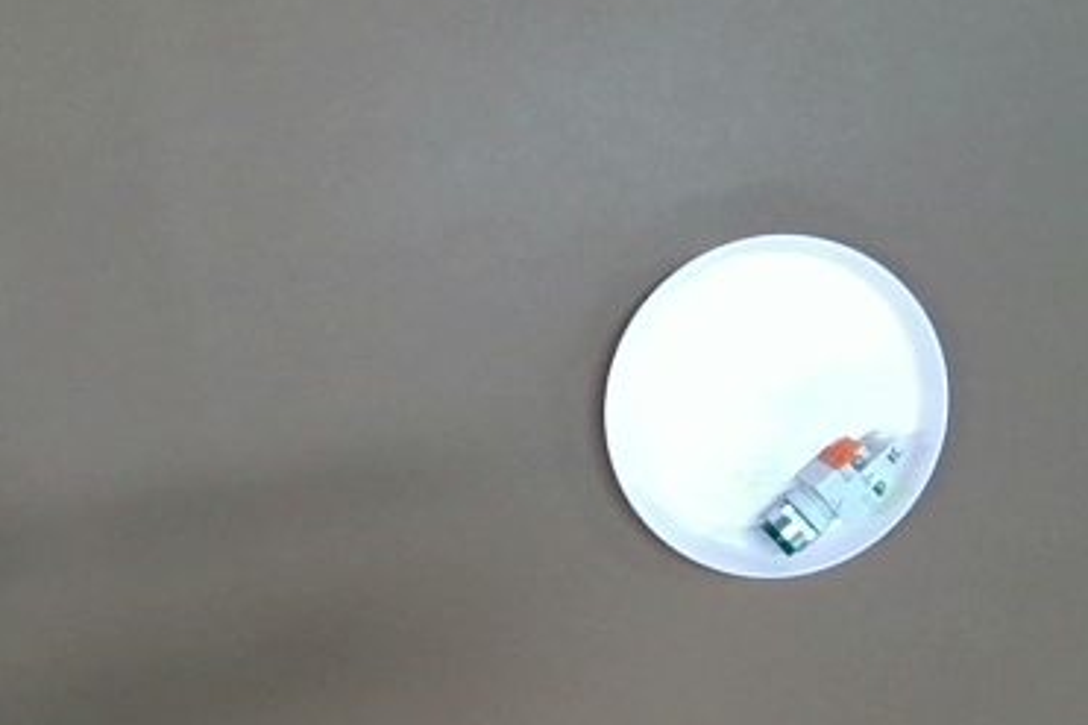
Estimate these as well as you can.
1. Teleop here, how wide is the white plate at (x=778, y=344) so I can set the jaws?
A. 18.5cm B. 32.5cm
A
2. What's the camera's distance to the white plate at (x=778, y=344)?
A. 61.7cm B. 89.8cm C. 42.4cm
A
